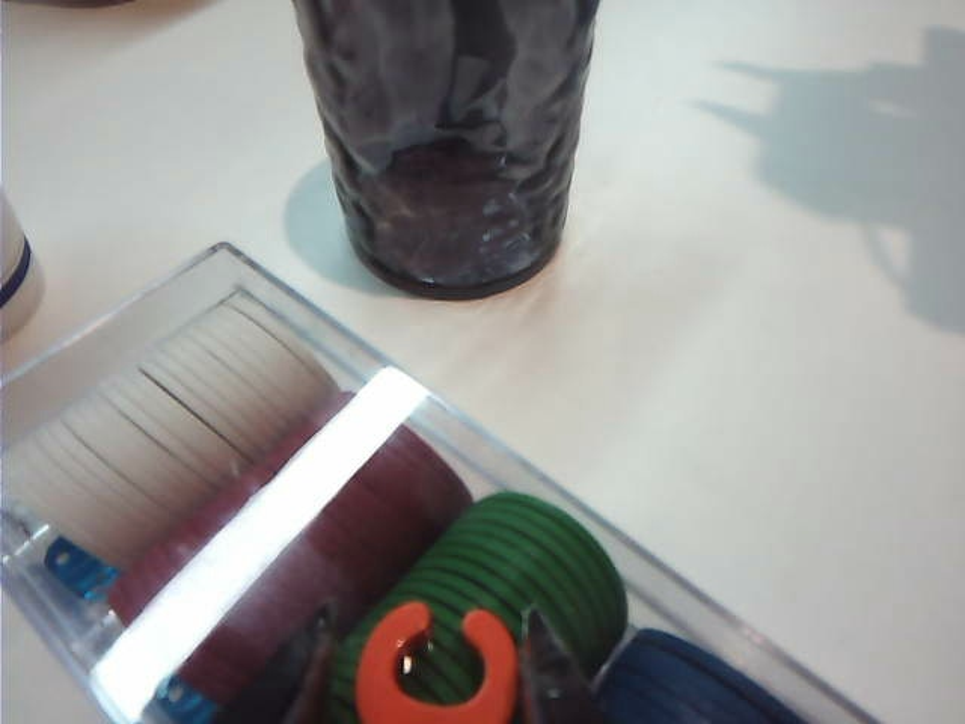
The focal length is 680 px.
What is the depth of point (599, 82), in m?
0.282
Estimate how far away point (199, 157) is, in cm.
24.7
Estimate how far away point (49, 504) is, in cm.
12.4
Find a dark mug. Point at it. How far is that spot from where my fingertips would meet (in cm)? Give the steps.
Where the fingertips would meet: pixel (428, 638), depth ≈ 9.5 cm
Dark mug: pixel (447, 136), depth ≈ 16.4 cm
Ahead = object depth − fingertip depth = 16.4 − 9.5 = 6.9 cm
Right of the fingertips ≈ -0.2 cm
Down from the fingertips ≈ -9.2 cm
Distance = √(ahead² + right² + down²) = √(6.9² + (-0.2)² + (-9.2)²) = 11.5 cm
